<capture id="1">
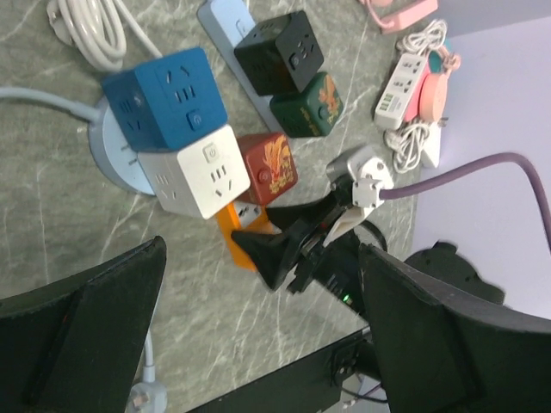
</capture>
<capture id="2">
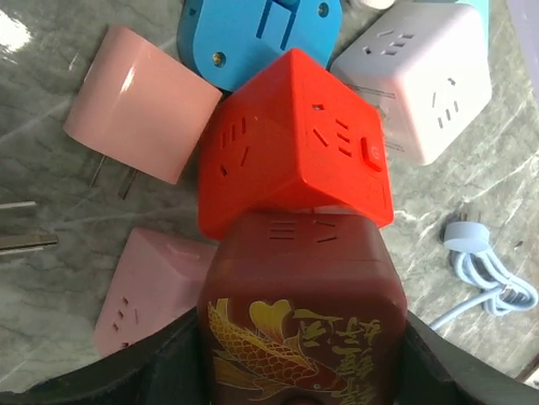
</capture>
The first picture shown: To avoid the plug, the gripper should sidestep right.
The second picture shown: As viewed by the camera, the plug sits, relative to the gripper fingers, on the right.
